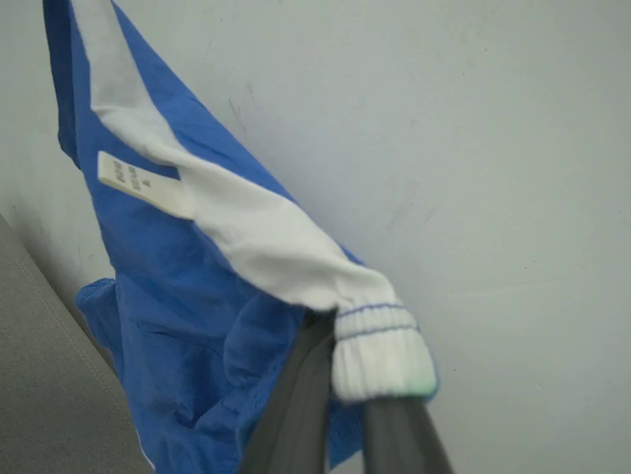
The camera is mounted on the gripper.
Looking at this photo, what's the depth of point column 311, row 157?
(1) 100.7 cm
(2) 217.2 cm
(3) 21.7 cm
(4) 46.7 cm
=> (3)
Tell me the distance from the camera to point column 77, row 388.
(1) 11.3 cm
(2) 39.0 cm
(3) 6.1 cm
(4) 21.0 cm
=> (2)
Estimate how far from the lens point column 353, row 189 is.
(1) 9.9 cm
(2) 20.5 cm
=> (2)
Would you say point column 592, row 299 or point column 56, row 368 is farther from the camera?
(1) point column 56, row 368
(2) point column 592, row 299
=> (1)
If I'm looking through this camera, how far away is point column 110, row 403?
(1) 40.2 cm
(2) 26.2 cm
=> (1)
Could you check if point column 571, row 30 is closer to the camera than 7 cm?
(1) Yes
(2) No
=> (2)
Determine the distance from point column 77, row 388 to point column 353, row 189.
(1) 40.6 cm
(2) 72.3 cm
(3) 22.8 cm
(4) 12.8 cm
=> (1)
